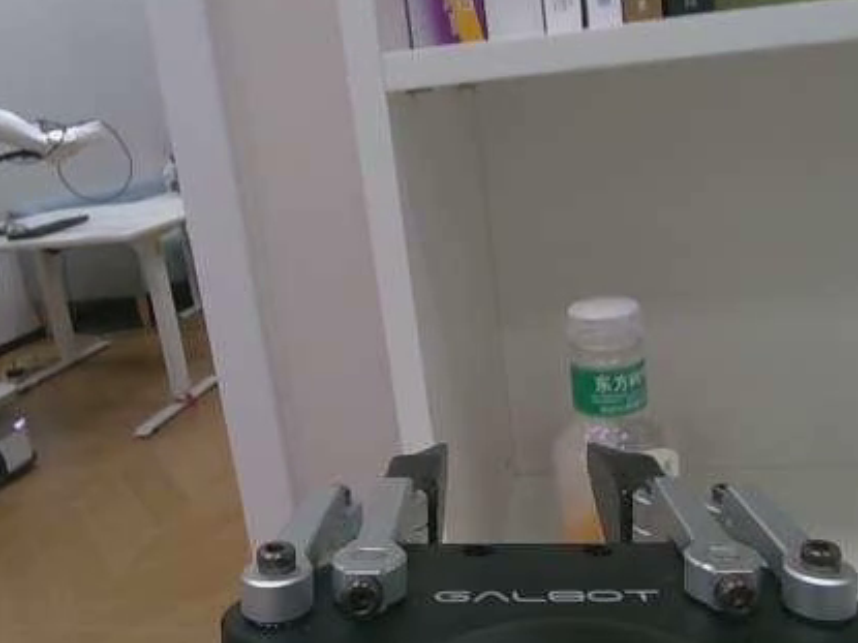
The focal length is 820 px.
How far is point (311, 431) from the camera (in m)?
0.736
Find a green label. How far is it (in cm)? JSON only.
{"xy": [602, 389], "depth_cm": 43.4}
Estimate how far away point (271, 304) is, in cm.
71.0
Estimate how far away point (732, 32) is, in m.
0.362
